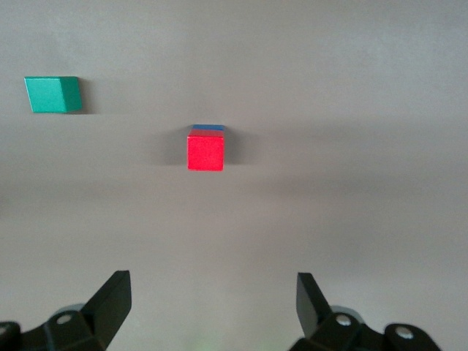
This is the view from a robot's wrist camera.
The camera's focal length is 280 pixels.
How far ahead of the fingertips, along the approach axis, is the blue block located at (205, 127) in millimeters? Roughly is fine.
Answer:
Close to 294 mm.
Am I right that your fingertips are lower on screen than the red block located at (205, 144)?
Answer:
Yes.
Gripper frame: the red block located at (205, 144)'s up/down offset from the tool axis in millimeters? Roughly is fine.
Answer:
77 mm up relative to the gripper axis.
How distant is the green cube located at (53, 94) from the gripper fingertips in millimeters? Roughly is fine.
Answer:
It measures 378 mm.
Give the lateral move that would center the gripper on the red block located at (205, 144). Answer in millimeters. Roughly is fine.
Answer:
Probably 27 mm to the left.
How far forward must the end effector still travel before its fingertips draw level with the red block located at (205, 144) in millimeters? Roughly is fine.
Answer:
Approximately 228 mm.
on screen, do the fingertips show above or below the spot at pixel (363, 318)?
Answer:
The fingertips appear above the spot at pixel (363, 318) in the picture.
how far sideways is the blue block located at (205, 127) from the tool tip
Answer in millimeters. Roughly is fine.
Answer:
I'd say 33 mm to the left.
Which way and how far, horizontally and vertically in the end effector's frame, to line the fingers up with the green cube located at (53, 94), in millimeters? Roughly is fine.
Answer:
Move 243 mm to the left and 147 mm up.
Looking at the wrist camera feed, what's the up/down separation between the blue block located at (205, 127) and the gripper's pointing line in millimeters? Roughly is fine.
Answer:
Around 103 mm up, I think.
